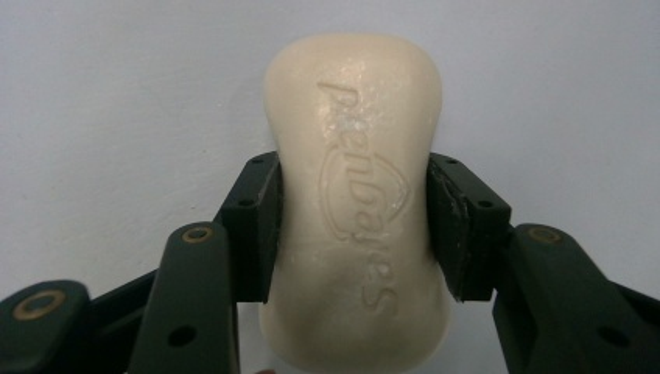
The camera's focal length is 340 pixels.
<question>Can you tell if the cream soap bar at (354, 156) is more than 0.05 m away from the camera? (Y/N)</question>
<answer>Y.</answer>
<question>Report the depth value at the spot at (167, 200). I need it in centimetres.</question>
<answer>~11.6 cm.</answer>
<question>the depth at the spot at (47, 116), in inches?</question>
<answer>~4.6 in.</answer>
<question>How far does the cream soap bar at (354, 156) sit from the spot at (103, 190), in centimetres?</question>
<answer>~9.2 cm.</answer>
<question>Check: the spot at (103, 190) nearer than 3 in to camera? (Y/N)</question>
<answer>N.</answer>
